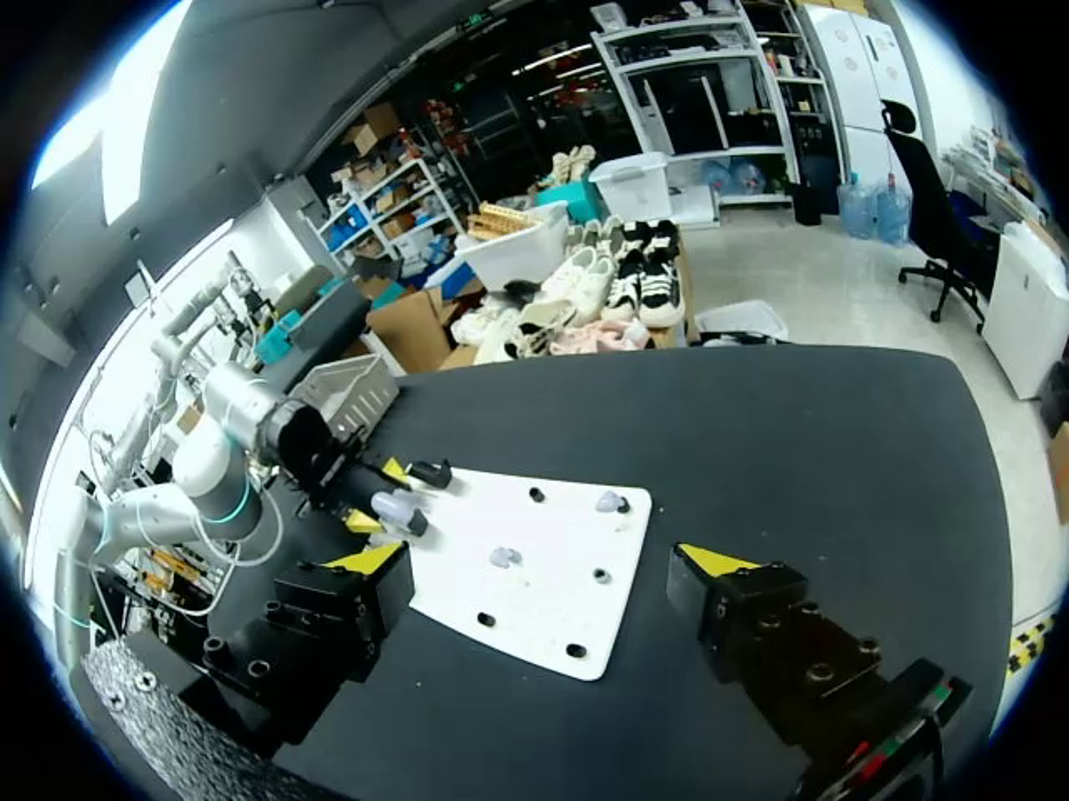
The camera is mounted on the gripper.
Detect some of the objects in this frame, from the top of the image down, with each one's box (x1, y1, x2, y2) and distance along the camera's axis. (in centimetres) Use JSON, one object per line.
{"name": "white plastic bin", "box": [590, 152, 671, 222], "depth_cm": 108.1}
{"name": "teal plastic bin", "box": [536, 177, 601, 224], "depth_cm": 119.9}
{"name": "cardboard box", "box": [376, 185, 413, 214], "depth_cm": 298.5}
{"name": "white plastic bin", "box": [456, 200, 568, 292], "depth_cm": 114.6}
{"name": "cardboard box", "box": [381, 212, 414, 239], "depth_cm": 330.7}
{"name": "white sneaker", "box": [536, 247, 596, 302], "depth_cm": 95.7}
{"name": "black and white sneaker", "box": [601, 250, 646, 322], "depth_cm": 84.3}
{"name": "white sneaker", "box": [568, 257, 616, 327], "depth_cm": 91.8}
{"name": "black and white sneaker", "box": [638, 259, 685, 329], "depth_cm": 79.2}
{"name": "cardboard box", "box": [367, 292, 451, 374], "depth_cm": 161.5}
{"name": "white sneaker", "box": [504, 300, 576, 359], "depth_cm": 82.1}
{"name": "white plastic basket", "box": [291, 354, 399, 439], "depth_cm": 50.2}
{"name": "white board with holes", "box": [409, 469, 651, 681], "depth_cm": 26.6}

